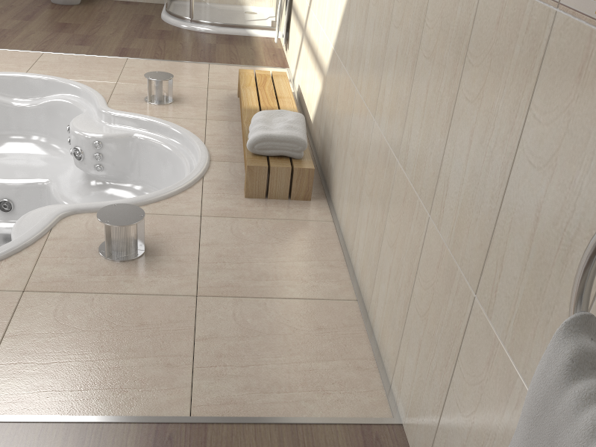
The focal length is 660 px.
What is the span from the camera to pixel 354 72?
90.4 inches

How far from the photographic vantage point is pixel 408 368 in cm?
157

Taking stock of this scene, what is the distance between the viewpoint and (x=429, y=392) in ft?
4.66

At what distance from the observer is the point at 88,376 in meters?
1.62

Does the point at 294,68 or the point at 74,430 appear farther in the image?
the point at 294,68

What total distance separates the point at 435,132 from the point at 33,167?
267 centimetres

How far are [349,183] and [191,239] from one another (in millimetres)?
578

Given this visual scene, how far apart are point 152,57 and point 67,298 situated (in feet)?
8.51

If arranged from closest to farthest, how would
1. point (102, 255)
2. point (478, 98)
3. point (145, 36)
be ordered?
point (478, 98) < point (102, 255) < point (145, 36)

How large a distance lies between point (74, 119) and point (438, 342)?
2439mm

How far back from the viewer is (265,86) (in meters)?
3.38

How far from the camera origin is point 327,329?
189cm

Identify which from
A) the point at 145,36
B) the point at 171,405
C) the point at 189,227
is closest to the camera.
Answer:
the point at 171,405

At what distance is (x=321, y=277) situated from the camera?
2126mm

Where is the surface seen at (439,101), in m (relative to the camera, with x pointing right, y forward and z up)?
(0.30, 1.44, 0.26)

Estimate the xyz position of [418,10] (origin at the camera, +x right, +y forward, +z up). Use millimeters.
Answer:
(291, 1609, 512)

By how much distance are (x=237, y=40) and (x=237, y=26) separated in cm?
20

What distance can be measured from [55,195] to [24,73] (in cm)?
77

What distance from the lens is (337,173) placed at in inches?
99.3

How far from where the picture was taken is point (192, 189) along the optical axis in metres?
2.59

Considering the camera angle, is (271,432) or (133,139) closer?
(271,432)

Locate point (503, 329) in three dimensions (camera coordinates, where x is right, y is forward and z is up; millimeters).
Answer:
(335, 1087, -173)
